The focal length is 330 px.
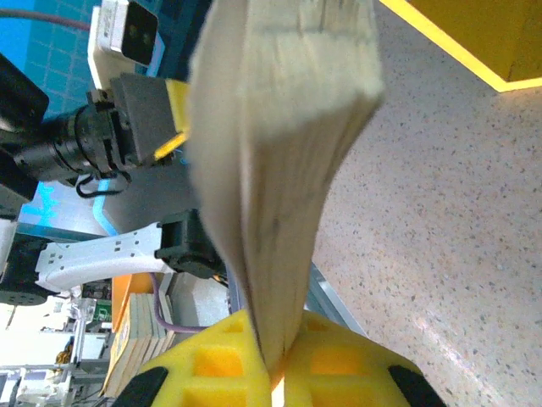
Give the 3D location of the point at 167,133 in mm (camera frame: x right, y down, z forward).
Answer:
(-70, -49, 220)

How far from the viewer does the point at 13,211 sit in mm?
318

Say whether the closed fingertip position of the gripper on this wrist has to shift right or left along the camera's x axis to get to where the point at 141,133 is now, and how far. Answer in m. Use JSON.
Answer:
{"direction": "left", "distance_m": 0.090}

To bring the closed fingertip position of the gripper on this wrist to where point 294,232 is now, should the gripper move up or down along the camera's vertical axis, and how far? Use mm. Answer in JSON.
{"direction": "up", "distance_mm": 30}

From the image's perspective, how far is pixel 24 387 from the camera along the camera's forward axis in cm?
304.6

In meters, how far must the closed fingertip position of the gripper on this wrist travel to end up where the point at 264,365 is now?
0.03

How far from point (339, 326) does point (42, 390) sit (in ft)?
13.39

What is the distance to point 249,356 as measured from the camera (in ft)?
0.22

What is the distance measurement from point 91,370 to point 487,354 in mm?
3872

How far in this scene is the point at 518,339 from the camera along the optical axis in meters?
0.22

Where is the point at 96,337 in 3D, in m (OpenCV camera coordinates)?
(-1.868, 1.379, 3.483)

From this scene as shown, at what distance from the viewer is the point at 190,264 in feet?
1.49

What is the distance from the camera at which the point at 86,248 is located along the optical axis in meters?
0.48

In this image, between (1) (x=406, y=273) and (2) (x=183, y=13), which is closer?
(1) (x=406, y=273)

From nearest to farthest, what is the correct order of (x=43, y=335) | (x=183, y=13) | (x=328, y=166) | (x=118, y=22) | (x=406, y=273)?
(x=328, y=166) → (x=118, y=22) → (x=406, y=273) → (x=183, y=13) → (x=43, y=335)

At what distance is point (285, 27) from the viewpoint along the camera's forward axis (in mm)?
51

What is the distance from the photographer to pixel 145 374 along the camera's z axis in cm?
6.1

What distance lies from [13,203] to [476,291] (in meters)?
0.40

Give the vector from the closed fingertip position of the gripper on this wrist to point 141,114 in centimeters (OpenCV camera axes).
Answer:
(-8.9, -9.6, 12.8)

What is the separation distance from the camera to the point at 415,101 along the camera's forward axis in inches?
13.29

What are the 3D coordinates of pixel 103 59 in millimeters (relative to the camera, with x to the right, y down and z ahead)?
(-132, -115, 257)

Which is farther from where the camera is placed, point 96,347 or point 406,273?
point 96,347

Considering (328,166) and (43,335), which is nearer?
(328,166)

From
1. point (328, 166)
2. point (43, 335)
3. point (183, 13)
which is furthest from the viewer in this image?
point (43, 335)

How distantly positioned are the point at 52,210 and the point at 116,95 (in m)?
0.59

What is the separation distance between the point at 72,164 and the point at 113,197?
0.50 m
